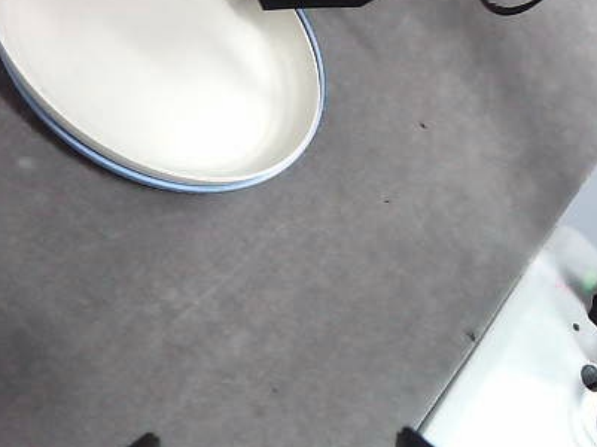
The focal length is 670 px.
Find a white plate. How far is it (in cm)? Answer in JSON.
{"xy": [136, 35], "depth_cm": 41.1}
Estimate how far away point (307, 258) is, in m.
0.42
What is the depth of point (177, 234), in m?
0.38
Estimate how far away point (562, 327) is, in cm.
48.9
